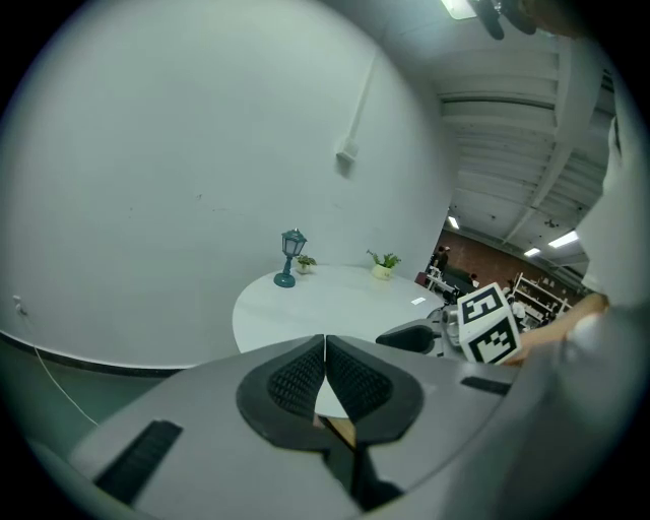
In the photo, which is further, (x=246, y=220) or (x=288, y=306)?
(x=246, y=220)

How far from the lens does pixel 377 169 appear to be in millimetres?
810

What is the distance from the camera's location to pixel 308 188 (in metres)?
0.64

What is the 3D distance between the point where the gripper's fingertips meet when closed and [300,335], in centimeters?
25.9

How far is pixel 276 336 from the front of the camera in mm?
306

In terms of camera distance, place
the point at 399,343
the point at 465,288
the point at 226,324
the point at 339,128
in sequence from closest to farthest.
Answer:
the point at 399,343, the point at 339,128, the point at 226,324, the point at 465,288

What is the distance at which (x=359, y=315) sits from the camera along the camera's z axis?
1.567 ft

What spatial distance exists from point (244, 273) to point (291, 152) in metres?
0.55

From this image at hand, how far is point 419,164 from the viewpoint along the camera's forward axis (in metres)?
1.03

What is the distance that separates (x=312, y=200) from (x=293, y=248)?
1.025ft

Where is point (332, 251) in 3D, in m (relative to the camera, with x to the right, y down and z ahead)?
(0.049, -0.049, 0.866)

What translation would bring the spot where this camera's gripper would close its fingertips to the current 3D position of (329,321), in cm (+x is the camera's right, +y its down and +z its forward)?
(0.8, 11.9, 30.0)

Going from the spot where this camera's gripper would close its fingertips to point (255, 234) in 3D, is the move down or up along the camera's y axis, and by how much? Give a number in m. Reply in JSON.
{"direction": "up", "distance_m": 0.160}

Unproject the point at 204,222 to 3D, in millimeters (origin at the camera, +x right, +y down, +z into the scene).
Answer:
(-436, -136, 469)

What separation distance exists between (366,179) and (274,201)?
1.754 feet

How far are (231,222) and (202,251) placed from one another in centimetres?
15.8

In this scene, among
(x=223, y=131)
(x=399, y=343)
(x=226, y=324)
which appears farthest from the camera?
(x=226, y=324)

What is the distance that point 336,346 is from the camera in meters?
0.09

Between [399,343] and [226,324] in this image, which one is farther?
[226,324]

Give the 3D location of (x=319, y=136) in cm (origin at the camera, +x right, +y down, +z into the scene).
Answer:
(-2.0, -54.4, 56.6)

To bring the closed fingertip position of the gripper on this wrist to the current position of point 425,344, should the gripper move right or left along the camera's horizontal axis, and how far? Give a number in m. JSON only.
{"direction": "right", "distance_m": 0.157}

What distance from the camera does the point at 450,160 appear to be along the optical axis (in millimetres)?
1362

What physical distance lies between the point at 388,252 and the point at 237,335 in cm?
119.8

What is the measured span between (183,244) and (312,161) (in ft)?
2.03

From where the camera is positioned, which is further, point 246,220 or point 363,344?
point 246,220

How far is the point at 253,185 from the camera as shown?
1.700 feet

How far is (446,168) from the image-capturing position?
134.3cm
